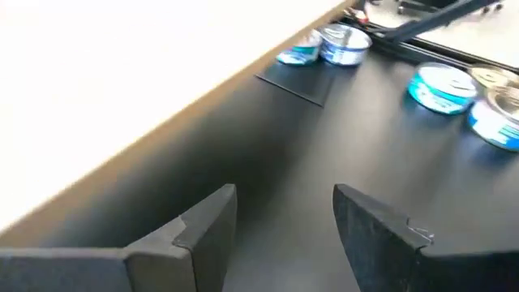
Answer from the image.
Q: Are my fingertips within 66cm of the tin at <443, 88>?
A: yes
